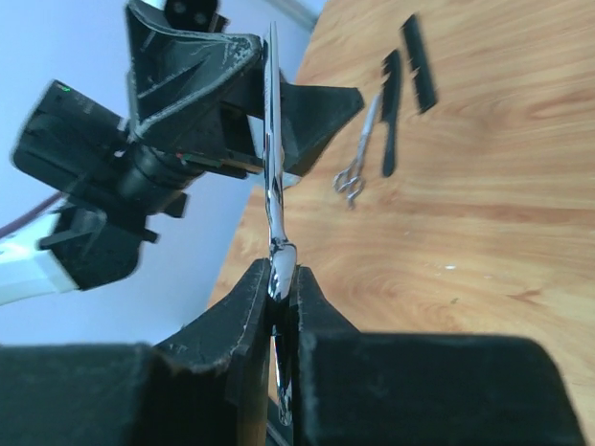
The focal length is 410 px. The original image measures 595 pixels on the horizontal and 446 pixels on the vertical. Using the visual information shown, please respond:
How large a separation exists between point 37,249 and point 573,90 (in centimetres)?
45.1

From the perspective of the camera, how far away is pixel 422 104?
0.475 metres

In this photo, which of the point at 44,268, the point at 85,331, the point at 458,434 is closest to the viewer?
the point at 458,434

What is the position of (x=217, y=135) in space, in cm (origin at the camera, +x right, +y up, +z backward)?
(-5.1, 5.6, -26.1)

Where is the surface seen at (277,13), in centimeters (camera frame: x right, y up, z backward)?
(-4.4, 45.9, -89.6)

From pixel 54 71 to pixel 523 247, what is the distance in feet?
2.525

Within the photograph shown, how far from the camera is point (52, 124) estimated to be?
11.11 inches

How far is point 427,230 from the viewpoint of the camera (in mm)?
402

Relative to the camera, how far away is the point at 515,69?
38.1 cm

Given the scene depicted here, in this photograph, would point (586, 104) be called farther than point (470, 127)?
No

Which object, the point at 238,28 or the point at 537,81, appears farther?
the point at 238,28

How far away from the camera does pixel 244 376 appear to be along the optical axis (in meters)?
0.062

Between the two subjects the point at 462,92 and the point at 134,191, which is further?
the point at 462,92

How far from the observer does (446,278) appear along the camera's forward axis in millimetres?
363

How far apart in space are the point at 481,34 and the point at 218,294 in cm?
58.9

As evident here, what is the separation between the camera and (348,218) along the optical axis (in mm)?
519

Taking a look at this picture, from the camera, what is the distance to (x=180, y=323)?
0.860 m

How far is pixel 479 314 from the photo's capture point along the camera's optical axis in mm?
323

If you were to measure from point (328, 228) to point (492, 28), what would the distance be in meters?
0.294

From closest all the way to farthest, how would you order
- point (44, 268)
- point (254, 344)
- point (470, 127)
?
point (254, 344)
point (44, 268)
point (470, 127)

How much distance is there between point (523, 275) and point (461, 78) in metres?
0.235

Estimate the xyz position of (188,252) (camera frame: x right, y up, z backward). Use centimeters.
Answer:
(-22.5, -6.0, -84.9)

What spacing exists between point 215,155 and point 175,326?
2.246ft
